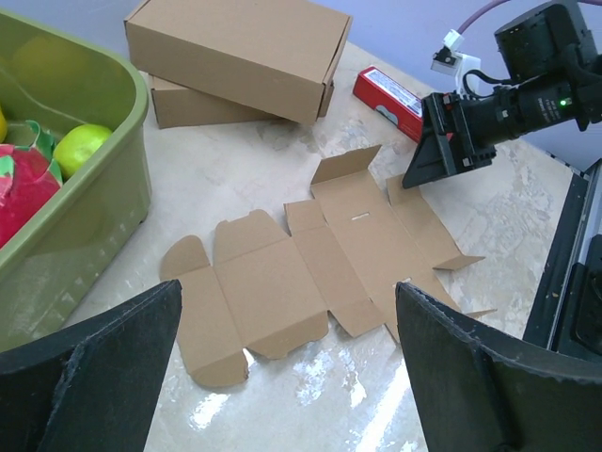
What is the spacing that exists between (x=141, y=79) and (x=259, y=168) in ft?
0.69

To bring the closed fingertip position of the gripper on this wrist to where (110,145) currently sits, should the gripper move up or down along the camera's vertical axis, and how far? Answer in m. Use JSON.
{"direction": "up", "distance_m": 0.090}

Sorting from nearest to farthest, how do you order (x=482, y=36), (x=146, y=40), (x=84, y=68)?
(x=84, y=68) → (x=146, y=40) → (x=482, y=36)

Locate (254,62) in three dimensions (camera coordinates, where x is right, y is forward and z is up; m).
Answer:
(-0.064, 0.443, 0.202)

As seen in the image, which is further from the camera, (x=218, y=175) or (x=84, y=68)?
(x=218, y=175)

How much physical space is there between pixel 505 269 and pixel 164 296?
49.6 centimetres

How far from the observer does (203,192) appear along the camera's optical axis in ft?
1.56

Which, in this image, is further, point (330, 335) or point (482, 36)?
point (482, 36)

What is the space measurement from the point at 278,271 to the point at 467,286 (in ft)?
0.81

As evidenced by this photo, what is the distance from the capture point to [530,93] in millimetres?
388

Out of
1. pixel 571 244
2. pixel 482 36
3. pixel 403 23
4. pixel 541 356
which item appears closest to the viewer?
pixel 541 356

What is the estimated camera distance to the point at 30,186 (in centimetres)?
32.7

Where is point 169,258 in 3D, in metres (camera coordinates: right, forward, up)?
(-0.158, 0.421, -0.034)

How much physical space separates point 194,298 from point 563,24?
460mm

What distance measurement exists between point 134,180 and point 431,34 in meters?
0.62

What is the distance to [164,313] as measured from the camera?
0.13 metres

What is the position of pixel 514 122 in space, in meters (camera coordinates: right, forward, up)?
(0.234, 0.408, 0.119)

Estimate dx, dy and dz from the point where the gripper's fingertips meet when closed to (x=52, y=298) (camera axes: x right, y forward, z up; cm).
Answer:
(-20.5, 15.5, -3.4)

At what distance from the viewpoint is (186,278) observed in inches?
16.24

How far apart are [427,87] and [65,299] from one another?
26.70 inches

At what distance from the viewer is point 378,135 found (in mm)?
598

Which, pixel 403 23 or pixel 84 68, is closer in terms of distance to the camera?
pixel 84 68

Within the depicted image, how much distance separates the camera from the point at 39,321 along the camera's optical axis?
0.990 ft

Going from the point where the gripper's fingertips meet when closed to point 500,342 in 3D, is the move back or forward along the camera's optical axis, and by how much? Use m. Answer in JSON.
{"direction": "back", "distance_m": 0.062}

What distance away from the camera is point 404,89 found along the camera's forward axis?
0.61m

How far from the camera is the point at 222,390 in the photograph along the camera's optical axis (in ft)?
1.18

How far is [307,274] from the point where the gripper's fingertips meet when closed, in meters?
0.30
